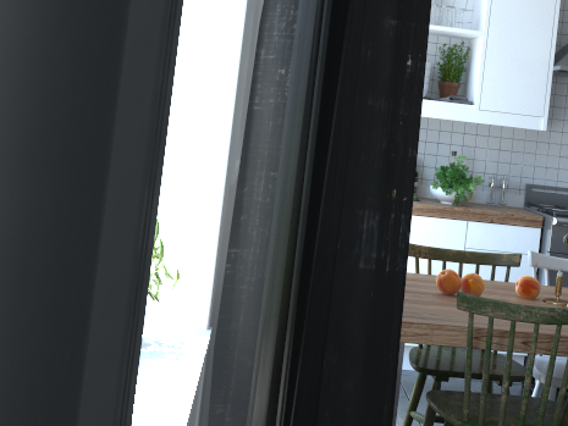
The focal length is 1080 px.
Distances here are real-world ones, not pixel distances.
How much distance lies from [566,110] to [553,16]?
661 mm

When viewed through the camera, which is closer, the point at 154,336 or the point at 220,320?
the point at 220,320

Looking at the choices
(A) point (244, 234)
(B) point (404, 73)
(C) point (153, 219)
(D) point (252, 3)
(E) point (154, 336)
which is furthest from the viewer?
(D) point (252, 3)

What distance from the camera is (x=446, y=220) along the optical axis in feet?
18.4

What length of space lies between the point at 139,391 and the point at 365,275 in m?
1.53

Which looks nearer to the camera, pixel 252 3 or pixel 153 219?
pixel 153 219

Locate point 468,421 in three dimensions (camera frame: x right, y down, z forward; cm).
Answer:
(54, 60, 318)

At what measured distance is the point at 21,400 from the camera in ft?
1.92

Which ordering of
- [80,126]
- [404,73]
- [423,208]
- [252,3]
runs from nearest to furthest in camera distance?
[404,73], [80,126], [252,3], [423,208]

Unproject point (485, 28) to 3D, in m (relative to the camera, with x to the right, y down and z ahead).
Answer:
(1.07, -0.98, 5.63)

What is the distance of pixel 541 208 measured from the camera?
5.77 m

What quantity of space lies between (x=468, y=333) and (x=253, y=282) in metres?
2.05

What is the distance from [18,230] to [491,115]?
533 cm

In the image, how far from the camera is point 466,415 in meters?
3.18

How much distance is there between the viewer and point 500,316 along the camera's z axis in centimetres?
304

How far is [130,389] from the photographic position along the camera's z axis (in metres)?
0.87

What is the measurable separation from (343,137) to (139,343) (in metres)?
0.54

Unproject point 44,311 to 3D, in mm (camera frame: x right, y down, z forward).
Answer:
(-128, 52, 616)

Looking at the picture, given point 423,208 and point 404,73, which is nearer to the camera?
point 404,73

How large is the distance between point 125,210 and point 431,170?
5387 millimetres

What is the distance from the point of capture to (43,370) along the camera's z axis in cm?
64

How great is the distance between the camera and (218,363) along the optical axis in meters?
1.16

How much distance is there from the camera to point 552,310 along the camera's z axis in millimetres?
3031
